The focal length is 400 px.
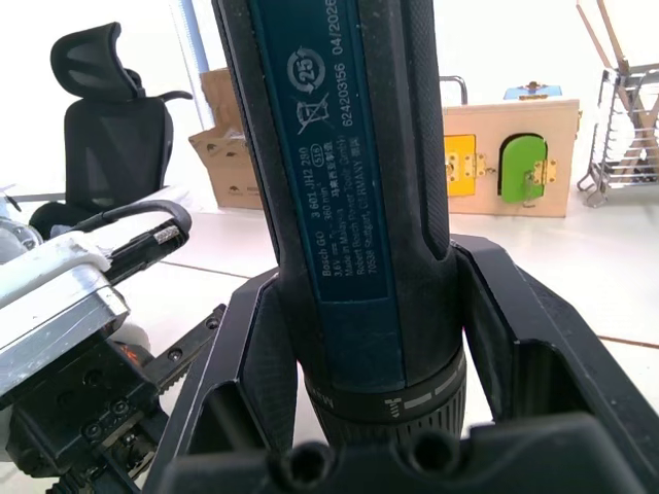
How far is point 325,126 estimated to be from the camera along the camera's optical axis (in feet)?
0.208

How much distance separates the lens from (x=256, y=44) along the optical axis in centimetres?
6.1

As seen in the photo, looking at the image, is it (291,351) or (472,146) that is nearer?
(291,351)

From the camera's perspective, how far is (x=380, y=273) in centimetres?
7.1

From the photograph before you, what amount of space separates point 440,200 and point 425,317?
0.073ft

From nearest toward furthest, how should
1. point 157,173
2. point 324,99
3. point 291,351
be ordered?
point 324,99 → point 291,351 → point 157,173

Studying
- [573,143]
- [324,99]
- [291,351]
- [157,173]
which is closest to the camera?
[324,99]

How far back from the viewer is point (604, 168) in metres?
0.436

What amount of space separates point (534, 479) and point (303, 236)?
0.048 metres

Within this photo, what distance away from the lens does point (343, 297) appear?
0.074 meters

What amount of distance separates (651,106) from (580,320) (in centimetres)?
46.7

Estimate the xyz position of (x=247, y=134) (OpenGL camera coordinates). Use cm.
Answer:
(-1.5, 2.0, -6.9)

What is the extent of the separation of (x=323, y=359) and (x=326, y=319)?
1.1 centimetres

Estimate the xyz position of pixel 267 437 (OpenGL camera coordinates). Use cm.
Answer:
(-1.1, -3.1, -6.6)

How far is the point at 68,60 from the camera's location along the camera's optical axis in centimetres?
103.5

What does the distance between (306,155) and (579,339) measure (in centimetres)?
5.1

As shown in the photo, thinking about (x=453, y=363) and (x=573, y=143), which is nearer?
(x=453, y=363)

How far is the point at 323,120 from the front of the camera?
63mm

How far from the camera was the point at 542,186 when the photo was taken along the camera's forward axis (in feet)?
1.401

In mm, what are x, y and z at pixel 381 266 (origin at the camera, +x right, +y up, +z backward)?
(9, -3, -71)

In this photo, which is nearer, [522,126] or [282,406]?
[282,406]

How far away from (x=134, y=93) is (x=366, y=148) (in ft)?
3.599

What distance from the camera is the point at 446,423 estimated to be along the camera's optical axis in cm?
8.9
